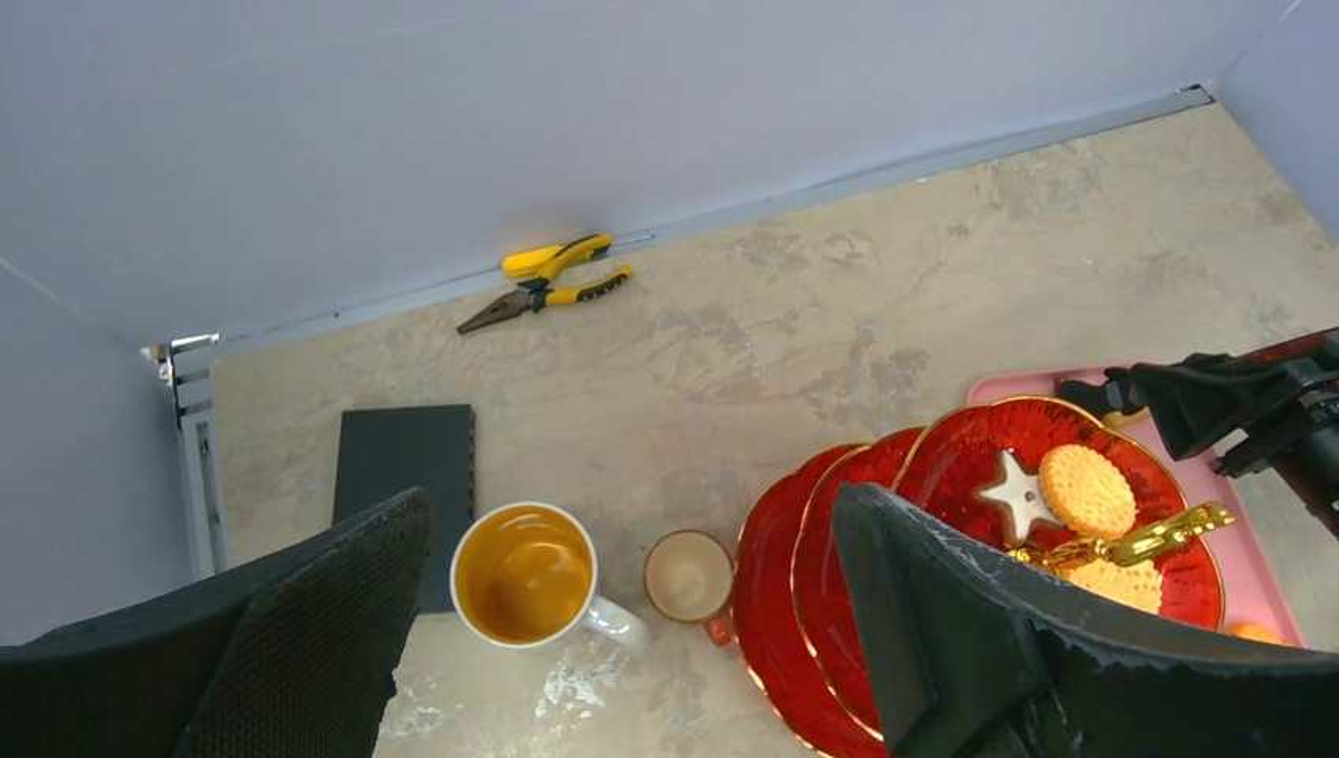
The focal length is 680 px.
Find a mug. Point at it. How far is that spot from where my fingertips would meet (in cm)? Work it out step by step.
Where the fingertips would meet: at (643, 500), depth ≈ 14.8 cm
Mug: at (690, 569), depth ≈ 52.4 cm
Ahead = object depth - fingertip depth = 52.4 - 14.8 = 37.6 cm
Right of the fingertips ≈ 1.6 cm
Down from the fingertips ≈ 11.7 cm
Total distance = √(ahead² + right² + down²) = √(37.6² + 1.6² + 11.7²) = 39.4 cm
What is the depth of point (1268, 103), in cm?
76.8
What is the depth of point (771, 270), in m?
0.65
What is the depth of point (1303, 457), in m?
0.41
